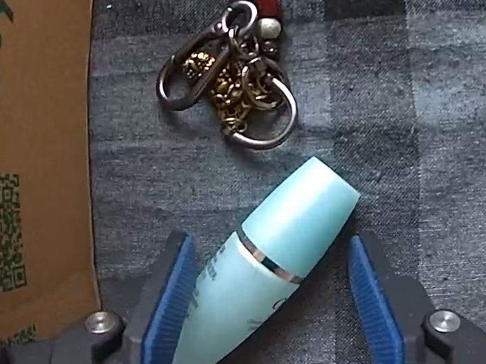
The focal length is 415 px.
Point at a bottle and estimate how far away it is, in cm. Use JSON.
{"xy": [261, 275], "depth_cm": 11.1}
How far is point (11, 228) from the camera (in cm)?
9.3
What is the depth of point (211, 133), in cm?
13.8
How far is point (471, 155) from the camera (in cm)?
12.3
